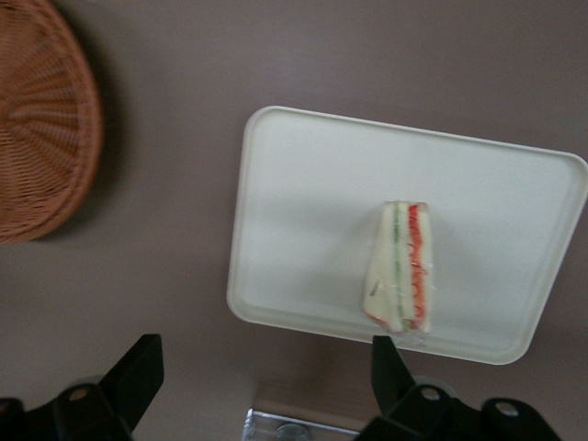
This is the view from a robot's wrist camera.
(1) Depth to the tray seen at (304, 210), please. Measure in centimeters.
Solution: Somewhere near 42.0 centimeters.
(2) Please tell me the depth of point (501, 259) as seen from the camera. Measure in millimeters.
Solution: I'd say 416 millimeters.
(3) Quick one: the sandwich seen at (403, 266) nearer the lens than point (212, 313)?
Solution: yep
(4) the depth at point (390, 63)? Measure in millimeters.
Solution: Around 373 millimeters.
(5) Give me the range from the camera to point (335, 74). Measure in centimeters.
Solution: 38.0 centimeters from the camera.
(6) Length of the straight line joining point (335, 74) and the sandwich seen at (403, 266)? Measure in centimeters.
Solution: Somewhere around 21.5 centimeters.
